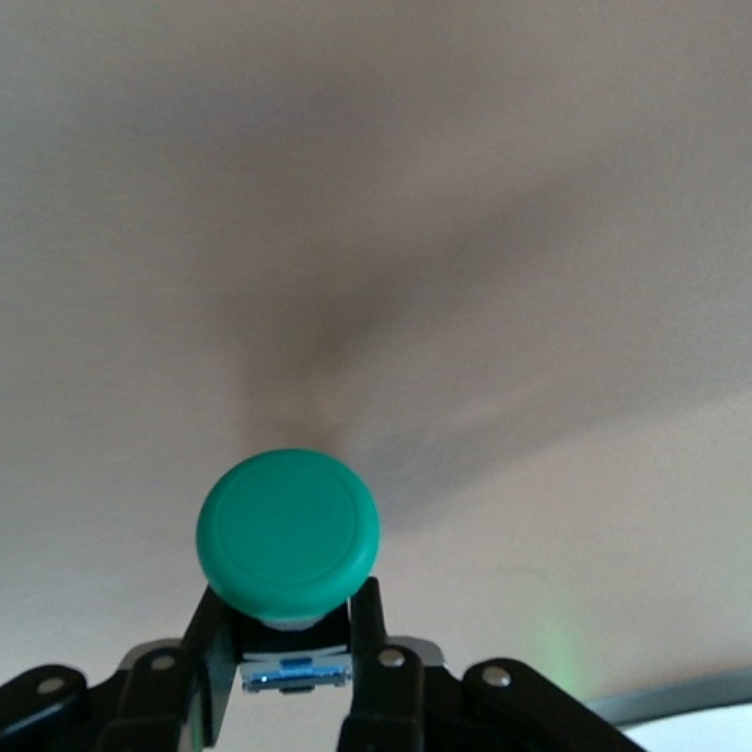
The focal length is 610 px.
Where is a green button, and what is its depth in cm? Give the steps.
Location: (287, 536)
Edge pixels: (196, 535), (378, 535)
Apparent span = 378 - 196 = 182 px
True span ≈ 3.7 cm
Depth = focal length × true span / apparent span = 610 × 3.7 / 182 = 12.4 cm
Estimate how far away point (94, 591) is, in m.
0.225
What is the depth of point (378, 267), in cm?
13.0
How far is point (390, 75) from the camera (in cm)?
10.3
